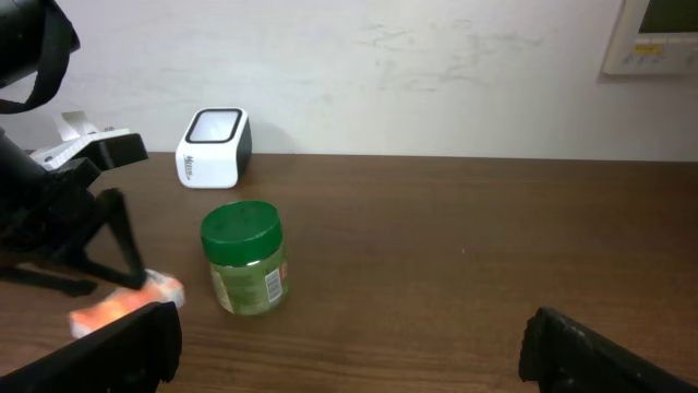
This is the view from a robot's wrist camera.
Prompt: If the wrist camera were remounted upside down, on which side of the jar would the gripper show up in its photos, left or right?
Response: Left

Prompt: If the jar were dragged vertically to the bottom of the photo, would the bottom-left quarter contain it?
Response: Yes

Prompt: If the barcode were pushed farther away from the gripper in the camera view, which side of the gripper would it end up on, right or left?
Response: Left

